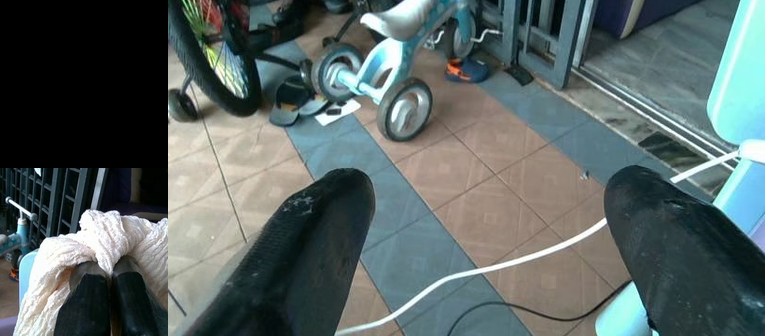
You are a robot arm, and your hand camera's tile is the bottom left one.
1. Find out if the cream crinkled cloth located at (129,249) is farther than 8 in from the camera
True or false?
false
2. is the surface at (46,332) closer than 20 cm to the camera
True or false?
true
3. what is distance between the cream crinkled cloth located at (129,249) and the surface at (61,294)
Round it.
4 cm
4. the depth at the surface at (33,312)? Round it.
9 cm
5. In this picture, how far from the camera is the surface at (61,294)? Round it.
9 cm
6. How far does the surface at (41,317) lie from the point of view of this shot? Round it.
9 cm
